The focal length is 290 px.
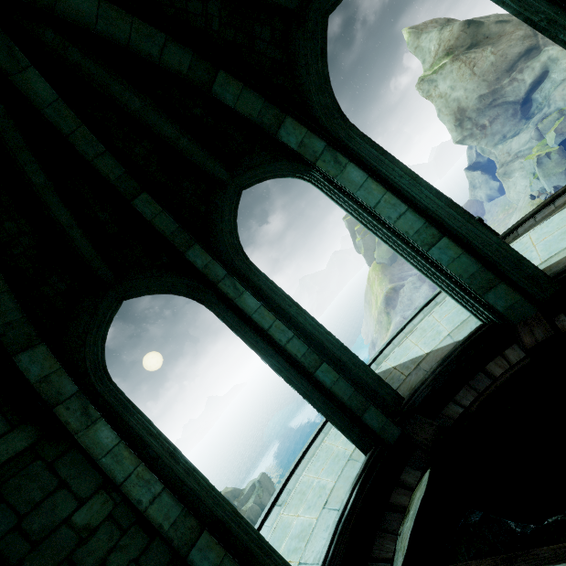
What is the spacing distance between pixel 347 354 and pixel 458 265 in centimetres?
270

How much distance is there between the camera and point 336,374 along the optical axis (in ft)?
18.9

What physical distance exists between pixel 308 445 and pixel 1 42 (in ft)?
33.5

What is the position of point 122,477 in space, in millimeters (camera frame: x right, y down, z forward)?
(-2145, 2611, 3960)

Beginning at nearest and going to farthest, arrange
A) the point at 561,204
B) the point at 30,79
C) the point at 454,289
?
the point at 30,79, the point at 454,289, the point at 561,204

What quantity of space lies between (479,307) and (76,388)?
273 inches

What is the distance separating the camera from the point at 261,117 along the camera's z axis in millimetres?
5206

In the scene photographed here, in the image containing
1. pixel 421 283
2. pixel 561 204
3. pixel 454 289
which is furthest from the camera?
pixel 421 283

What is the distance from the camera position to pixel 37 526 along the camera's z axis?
3.32m

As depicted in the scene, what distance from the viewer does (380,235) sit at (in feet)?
19.4

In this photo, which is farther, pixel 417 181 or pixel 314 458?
pixel 314 458

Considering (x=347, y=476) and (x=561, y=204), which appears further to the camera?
(x=561, y=204)

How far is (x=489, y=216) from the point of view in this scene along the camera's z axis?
184ft

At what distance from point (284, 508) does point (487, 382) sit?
5.53 m

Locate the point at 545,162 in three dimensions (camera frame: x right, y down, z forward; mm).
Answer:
(26431, -12178, 29307)

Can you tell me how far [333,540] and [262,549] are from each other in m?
1.18

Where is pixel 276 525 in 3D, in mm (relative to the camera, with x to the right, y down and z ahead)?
(-143, 5669, 6925)

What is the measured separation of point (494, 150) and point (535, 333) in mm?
44770

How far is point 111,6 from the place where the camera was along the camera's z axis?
12.5ft

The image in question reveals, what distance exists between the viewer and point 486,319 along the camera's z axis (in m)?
5.60

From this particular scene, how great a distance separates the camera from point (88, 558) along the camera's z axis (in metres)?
3.37

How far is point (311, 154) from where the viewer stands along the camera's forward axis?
17.6 ft

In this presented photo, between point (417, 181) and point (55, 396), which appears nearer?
point (55, 396)
